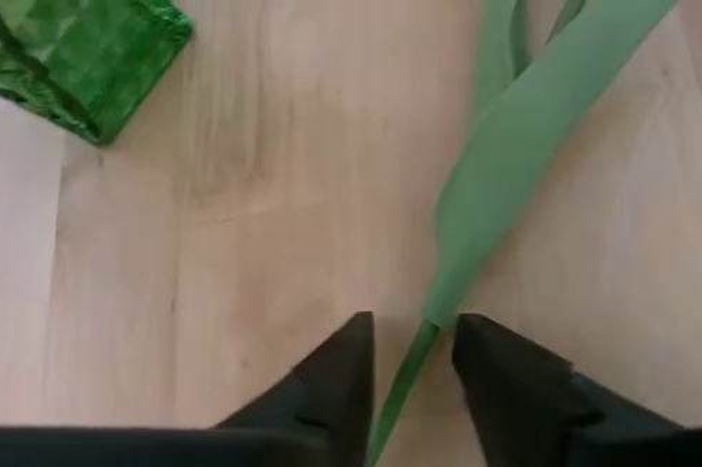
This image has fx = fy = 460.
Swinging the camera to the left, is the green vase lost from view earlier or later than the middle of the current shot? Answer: later
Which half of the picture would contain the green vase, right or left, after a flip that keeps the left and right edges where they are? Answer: left
